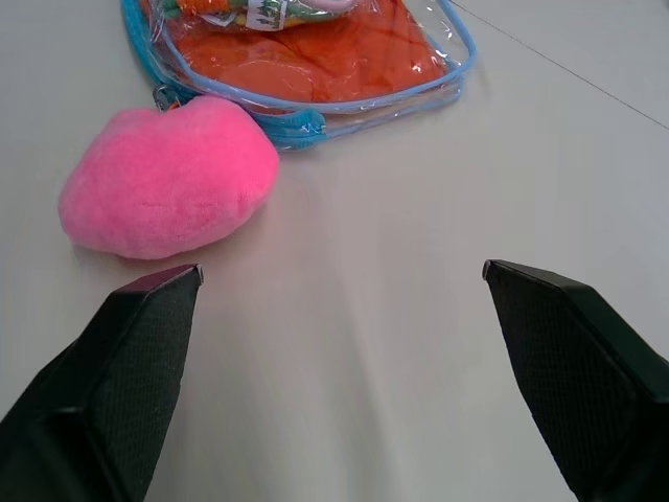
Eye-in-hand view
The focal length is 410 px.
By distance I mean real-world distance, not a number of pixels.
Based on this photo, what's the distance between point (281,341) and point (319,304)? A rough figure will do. 24 mm
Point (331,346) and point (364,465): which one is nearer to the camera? point (364,465)
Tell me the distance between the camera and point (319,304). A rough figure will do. 189 mm
